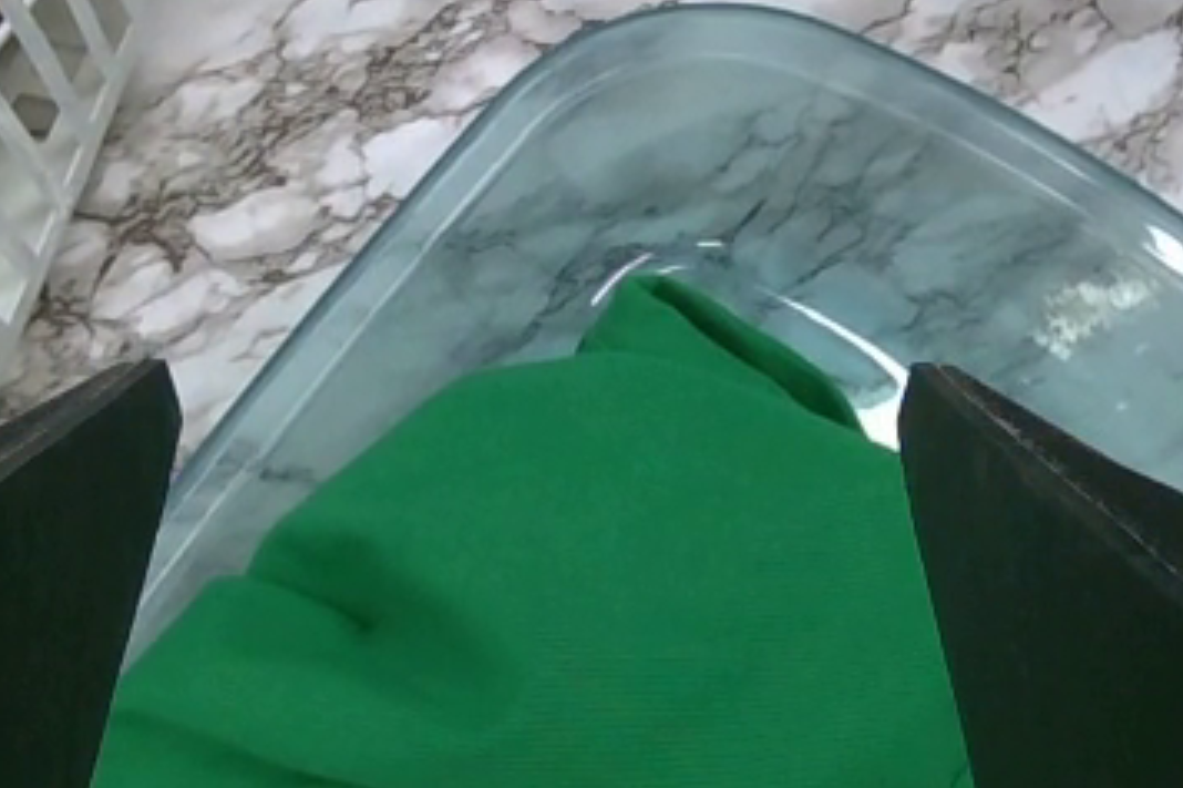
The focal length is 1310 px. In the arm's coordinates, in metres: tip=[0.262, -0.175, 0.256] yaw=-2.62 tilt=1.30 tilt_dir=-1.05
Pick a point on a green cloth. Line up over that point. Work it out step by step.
Green cloth: at (563, 716)
Where the gripper would land: (545, 590)
Gap right in the image ≈ 0.003 m
Gap up in the image ≈ -0.026 m
Image right, in the arm's axes = (cos(yaw), sin(yaw)) = (cos(-2.62), sin(-2.62)) = (-0.867, -0.498)
Image up, in the arm's axes = (-sin(yaw), cos(yaw)) = (0.498, -0.867)
Move = gap right × image right + gap up × image up = 0.003 × (-0.867, -0.498) + (-0.026) × (0.498, -0.867) = (-0.016, 0.021) m
Target = tip + move = (0.262, -0.175) + (-0.016, 0.021) = (0.246, -0.154) m
Length of the move = √((-0.016)² + 0.021²) = 0.026 m
Already lined up (within 0.02 m)? 0.026 ≥ 0.02, so no
